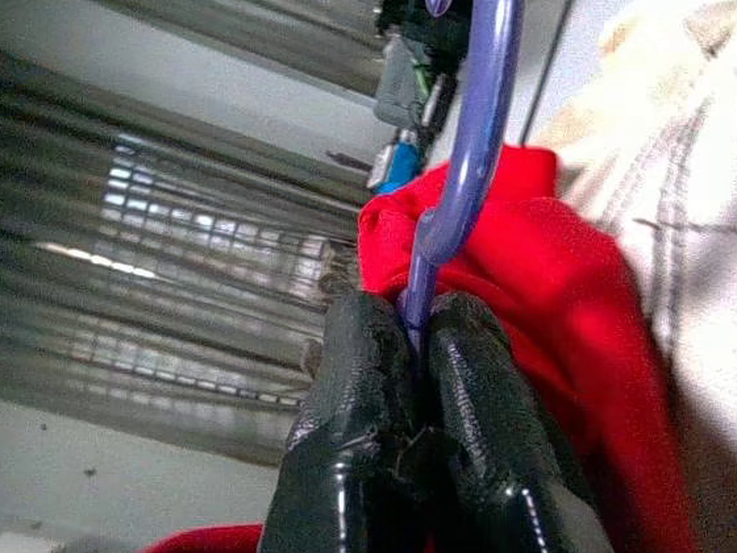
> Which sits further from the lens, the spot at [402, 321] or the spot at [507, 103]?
spot at [402, 321]
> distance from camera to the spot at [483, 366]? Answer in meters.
0.069
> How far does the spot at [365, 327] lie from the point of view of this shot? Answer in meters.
0.076
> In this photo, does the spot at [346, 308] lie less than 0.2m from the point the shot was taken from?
yes
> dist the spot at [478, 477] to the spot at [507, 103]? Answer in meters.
0.042
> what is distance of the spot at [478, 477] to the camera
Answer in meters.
0.058
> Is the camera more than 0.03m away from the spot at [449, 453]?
yes
